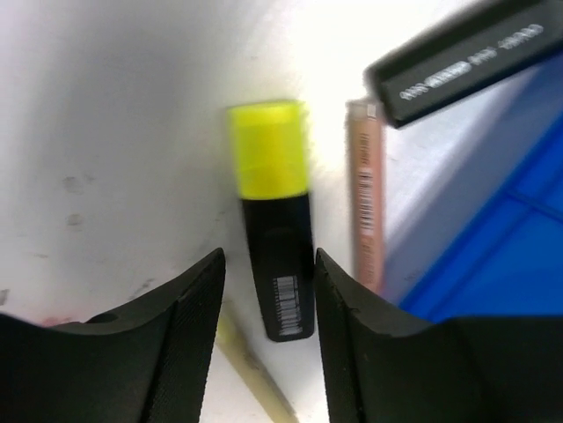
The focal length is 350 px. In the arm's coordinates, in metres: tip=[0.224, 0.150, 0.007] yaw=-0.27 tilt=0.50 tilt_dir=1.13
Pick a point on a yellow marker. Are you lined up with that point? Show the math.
Yellow marker: at (274, 221)
Where the gripper would land: (267, 255)
Error right in the image ≈ 0.002 m
Error up in the image ≈ 0.021 m
Image right, in the arm's axes = (cos(yaw), sin(yaw)) = (cos(-0.27), sin(-0.27)) = (0.964, -0.267)
Image up, in the arm's axes = (-sin(yaw), cos(yaw)) = (0.267, 0.964)
Move = error right × image right + error up × image up = 0.002 × (0.964, -0.267) + 0.021 × (0.267, 0.964) = (0.008, 0.020) m
Goal = tip + move = (0.224, 0.150) + (0.008, 0.020) = (0.232, 0.170) m
Distance to move = √(0.008² + 0.020²) = 0.022 m
Lined up (within 0.02 m)? 0.022 ≥ 0.02, so no
